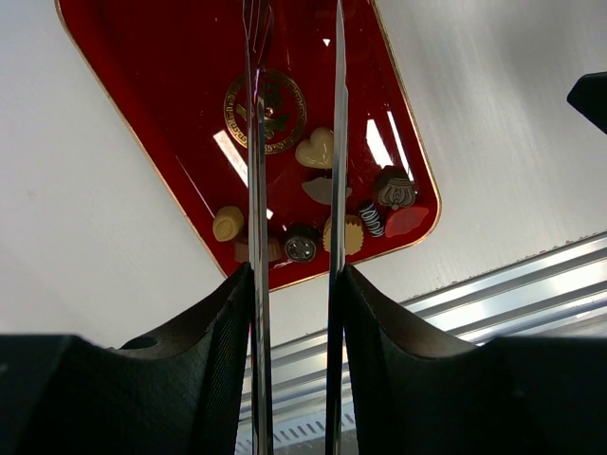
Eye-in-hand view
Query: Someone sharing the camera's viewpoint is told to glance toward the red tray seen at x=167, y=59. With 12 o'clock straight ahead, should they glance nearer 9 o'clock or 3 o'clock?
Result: 9 o'clock
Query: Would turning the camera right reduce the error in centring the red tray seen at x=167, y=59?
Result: no
